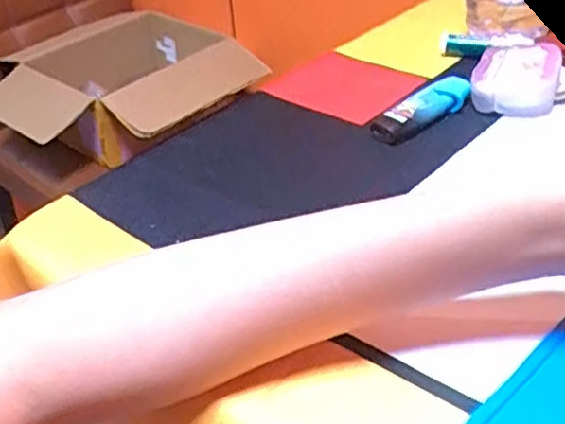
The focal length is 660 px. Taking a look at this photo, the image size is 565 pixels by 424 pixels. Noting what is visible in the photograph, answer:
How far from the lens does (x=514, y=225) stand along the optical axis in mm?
241

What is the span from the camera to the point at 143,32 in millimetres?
1176

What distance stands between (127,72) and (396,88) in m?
0.838

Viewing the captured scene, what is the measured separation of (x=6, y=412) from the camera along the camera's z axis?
237 millimetres

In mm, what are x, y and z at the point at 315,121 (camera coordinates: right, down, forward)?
(22, -60, 444)

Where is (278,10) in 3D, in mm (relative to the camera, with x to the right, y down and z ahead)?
(-8, -391, 1288)

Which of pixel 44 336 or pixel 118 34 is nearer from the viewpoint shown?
pixel 44 336

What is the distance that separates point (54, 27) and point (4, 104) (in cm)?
25.1

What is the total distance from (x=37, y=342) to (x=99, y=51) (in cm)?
98.1

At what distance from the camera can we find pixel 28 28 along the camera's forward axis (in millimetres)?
1154

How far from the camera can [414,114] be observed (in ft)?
1.402

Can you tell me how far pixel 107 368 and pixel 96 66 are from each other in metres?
1.016

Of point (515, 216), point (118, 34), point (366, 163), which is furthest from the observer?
point (118, 34)

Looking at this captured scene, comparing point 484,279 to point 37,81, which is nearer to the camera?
point 484,279

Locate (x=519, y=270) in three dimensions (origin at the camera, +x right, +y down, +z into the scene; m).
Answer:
(0.089, 0.022, 0.255)

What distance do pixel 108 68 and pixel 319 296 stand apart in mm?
1041

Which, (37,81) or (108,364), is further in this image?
(37,81)

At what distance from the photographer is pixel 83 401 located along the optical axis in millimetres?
249

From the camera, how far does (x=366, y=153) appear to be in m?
0.425

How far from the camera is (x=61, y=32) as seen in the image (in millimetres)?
1214

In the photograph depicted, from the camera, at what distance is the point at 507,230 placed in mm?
242

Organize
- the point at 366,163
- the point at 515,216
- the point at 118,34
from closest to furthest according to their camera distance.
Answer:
the point at 515,216
the point at 366,163
the point at 118,34

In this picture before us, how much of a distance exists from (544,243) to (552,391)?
5.9 cm
